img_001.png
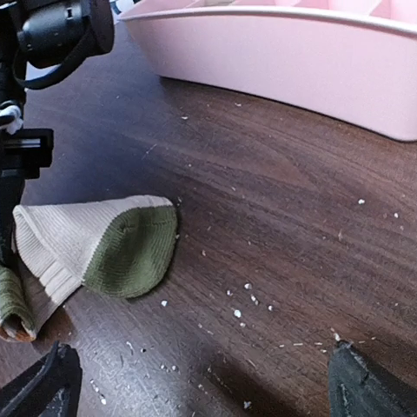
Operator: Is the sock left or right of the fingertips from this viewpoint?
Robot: left
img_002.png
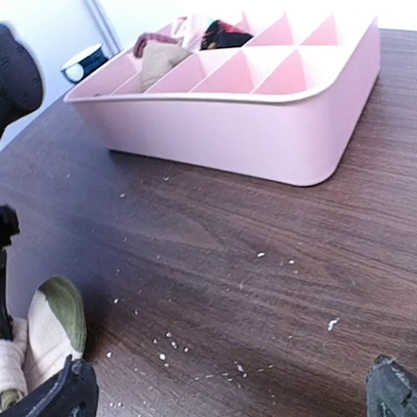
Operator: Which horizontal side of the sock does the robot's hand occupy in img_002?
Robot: right
